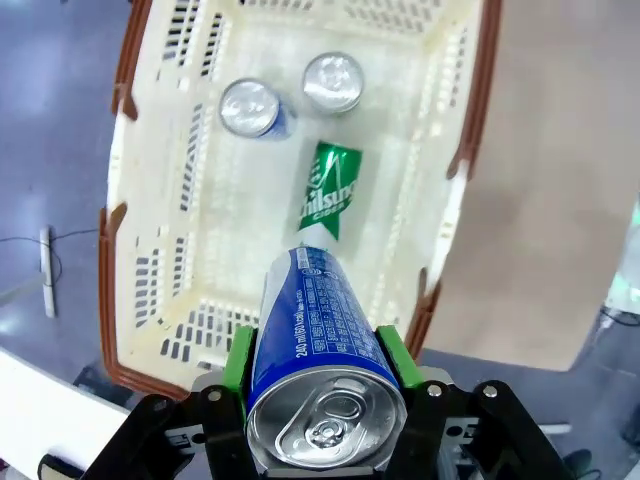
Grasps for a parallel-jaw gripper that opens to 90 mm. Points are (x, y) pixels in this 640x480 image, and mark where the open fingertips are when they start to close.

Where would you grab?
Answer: [[240, 147], [274, 75]]

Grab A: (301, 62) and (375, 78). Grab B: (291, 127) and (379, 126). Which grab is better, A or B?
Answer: A

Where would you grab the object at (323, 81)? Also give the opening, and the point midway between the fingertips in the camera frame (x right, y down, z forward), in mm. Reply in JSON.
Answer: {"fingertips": [[295, 94], [373, 82]], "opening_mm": 70, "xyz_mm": [14, -139, 298]}

